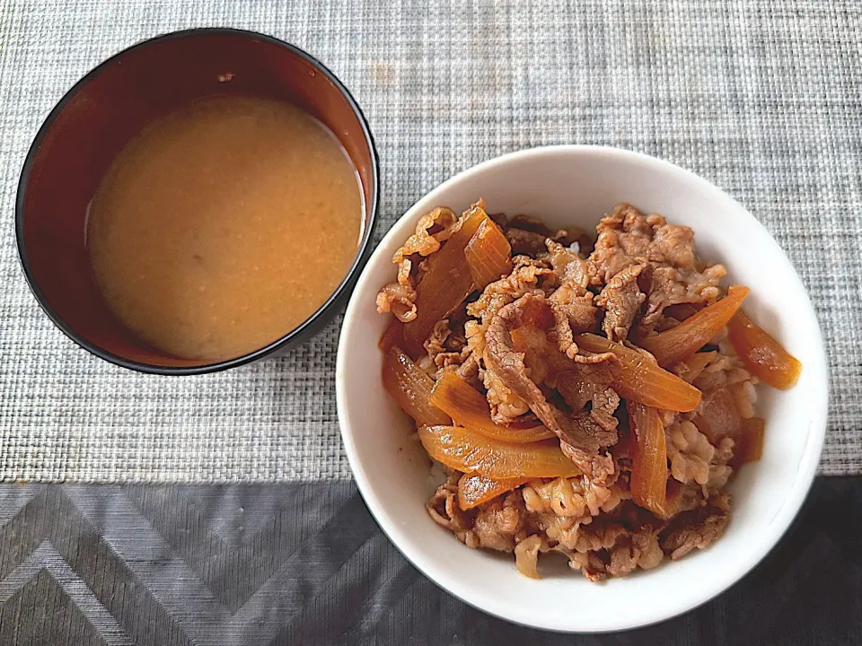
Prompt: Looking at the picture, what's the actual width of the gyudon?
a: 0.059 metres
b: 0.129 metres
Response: b

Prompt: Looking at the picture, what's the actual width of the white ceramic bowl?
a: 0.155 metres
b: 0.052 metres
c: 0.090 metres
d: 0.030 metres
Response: a

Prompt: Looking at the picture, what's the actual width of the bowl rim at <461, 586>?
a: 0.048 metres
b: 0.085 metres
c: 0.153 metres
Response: c

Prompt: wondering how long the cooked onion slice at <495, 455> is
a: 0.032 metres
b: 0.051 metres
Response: b

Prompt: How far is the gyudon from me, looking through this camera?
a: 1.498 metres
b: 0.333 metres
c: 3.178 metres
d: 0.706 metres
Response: b

